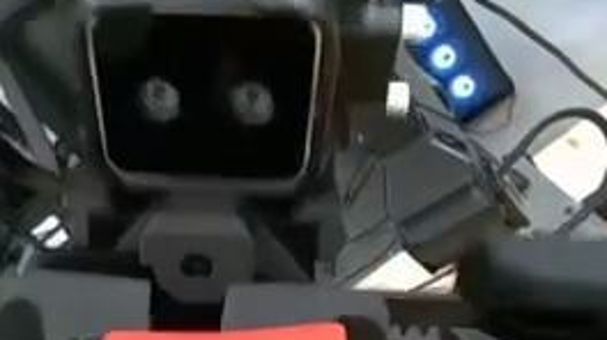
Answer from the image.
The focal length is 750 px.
The range from the camera to the point at [426, 210] is 53.1 centimetres.
The range from the camera to the point at [569, 51] is 259.1 centimetres.
The range from the camera to the point at [116, 113] is 14.5 centimetres.
